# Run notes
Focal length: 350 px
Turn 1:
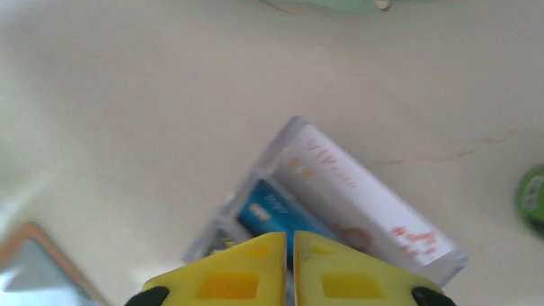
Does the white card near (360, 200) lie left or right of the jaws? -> Right, judging by the image.
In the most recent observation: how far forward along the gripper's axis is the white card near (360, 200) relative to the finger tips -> Around 2.6 in forward.
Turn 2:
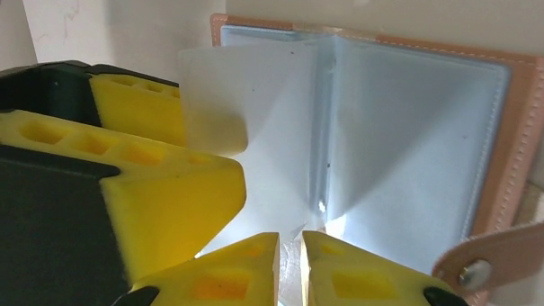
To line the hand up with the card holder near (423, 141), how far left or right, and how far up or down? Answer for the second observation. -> 1.9 in right and 0.4 in up, roughly.
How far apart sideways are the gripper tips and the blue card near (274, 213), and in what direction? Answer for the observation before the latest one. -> 0.3 in left, more or less.
